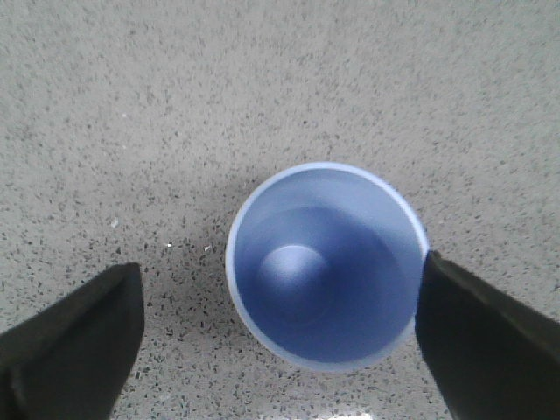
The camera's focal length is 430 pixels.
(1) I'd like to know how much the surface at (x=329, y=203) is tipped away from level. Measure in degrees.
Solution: 85
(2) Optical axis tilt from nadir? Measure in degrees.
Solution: 17
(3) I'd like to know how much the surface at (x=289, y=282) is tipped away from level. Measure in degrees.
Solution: 1
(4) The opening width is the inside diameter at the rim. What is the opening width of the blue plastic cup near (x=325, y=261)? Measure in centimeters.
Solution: 7.3
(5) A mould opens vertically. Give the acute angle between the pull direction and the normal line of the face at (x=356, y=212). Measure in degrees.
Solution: 86
